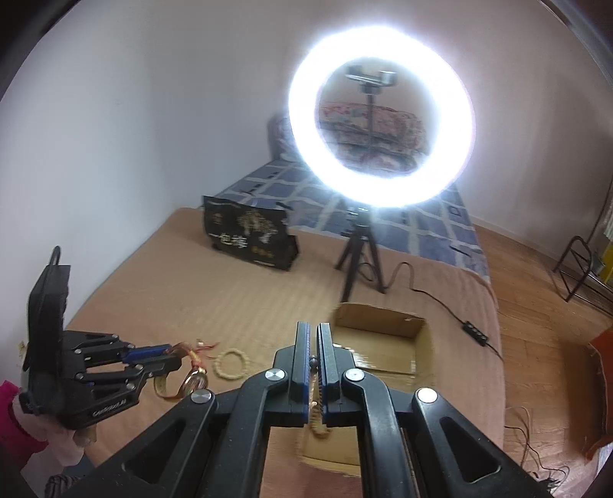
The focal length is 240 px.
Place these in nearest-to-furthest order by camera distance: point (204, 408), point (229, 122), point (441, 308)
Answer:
point (204, 408) < point (441, 308) < point (229, 122)

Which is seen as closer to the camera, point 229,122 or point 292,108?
point 292,108

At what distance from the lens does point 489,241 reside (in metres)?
1.26

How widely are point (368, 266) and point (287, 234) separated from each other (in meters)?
0.21

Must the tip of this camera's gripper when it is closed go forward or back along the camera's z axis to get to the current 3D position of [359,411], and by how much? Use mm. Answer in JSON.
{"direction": "back", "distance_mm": 65}

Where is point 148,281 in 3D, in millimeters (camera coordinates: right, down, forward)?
(-392, 37, 483)

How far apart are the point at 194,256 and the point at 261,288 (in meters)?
0.21

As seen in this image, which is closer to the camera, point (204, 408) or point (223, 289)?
point (204, 408)

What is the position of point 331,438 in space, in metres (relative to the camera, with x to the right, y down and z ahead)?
(0.033, 0.243, 0.267)

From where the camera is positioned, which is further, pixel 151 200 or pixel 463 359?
pixel 151 200

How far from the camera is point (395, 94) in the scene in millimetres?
1058

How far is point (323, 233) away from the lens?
660 millimetres

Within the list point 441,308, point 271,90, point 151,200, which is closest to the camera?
point 441,308

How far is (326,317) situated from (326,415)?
37.9 cm

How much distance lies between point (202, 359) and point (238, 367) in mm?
69

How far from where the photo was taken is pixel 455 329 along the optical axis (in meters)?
0.41

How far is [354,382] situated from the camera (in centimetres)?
7.3

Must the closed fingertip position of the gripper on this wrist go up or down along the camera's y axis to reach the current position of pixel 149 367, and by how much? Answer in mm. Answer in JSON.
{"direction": "down", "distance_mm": 55}

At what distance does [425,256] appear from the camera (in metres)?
0.59

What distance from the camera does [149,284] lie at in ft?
1.56

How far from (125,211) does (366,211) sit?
62.7 cm

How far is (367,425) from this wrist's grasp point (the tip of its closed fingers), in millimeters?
78

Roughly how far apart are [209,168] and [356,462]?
946mm

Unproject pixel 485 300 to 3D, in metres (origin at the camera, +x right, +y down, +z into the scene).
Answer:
(0.445, 0.087, 0.464)

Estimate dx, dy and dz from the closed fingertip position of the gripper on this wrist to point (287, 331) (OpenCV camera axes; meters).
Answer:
(-0.038, 0.082, 0.284)

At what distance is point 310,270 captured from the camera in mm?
533

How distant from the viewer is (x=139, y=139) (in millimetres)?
457
